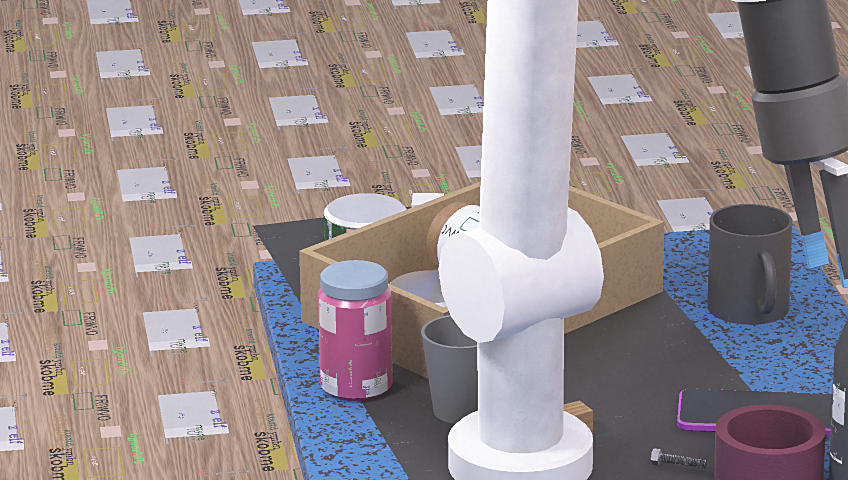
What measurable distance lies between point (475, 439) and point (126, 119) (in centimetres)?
342.1

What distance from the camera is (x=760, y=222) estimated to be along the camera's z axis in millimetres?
3226

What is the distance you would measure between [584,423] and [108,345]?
98.01 inches

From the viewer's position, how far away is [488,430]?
2.877 meters

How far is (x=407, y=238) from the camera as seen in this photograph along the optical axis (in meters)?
3.264

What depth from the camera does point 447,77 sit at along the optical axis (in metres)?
6.424

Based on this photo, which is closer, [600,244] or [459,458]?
[459,458]

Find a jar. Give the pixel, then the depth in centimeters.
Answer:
(355, 330), 301.0 centimeters

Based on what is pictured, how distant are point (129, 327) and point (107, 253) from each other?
0.305m

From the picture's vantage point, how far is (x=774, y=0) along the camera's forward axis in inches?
94.50

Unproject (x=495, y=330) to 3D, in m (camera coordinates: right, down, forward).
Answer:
(0.061, 0.077, 2.799)

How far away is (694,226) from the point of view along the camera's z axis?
574.7 centimetres

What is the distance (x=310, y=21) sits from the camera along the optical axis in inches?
264.73

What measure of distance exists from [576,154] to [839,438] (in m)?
3.243

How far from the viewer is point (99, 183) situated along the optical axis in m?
5.953

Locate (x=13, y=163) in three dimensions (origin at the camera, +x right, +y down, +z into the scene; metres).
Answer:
(-0.752, -0.140, 6.044)

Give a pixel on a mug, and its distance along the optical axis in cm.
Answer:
(749,264), 316.3 cm

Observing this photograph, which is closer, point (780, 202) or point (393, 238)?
point (393, 238)

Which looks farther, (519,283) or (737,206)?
(737,206)
